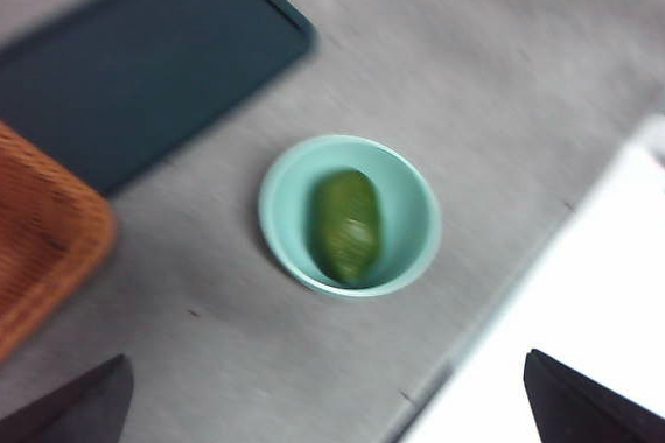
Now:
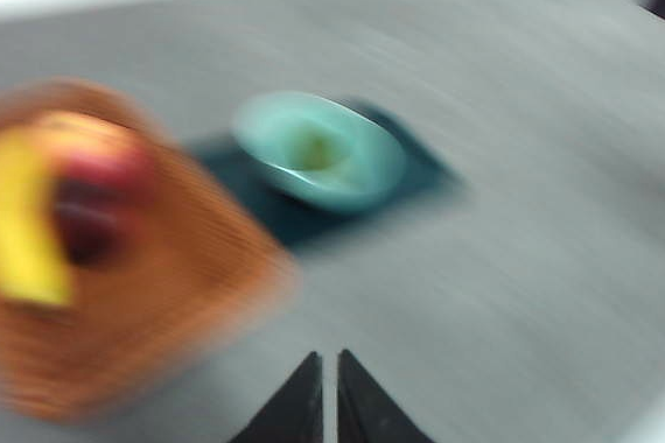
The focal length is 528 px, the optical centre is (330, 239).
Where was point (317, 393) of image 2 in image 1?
on the gripper
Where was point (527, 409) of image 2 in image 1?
[414, 305]
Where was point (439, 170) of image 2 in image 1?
[304, 37]
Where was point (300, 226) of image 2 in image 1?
[149, 144]
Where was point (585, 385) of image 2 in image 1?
[468, 267]
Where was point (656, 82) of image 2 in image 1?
out of view
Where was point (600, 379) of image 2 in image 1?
[482, 257]
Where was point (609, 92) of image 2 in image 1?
out of view
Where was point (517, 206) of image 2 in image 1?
[395, 69]
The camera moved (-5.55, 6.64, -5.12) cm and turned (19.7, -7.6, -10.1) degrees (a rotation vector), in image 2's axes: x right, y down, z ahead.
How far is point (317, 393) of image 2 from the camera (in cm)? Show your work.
Match in image 1: it moves with the camera, so can't triangulate
Depth ≈ 10.3 cm
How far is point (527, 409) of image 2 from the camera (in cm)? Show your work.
Match in image 1: (414, 305)
Lens distortion: small
With the camera's turn undone = (414, 305) rotated by (-19.7, 7.6, 10.1) degrees = (470, 534)
Parallax in y = 534 - 409 = 125 px
Pixels from centre = 534 - 239 = 295 px
Depth = (focal length · move down - pixels from centre · move ahead) / parallax = (528 · 6.64 - 295 · (-5.12)) / 125 = (3505.92 - (-1510.4)) / 125 = 5016.32 / 125 = 40.1 cm
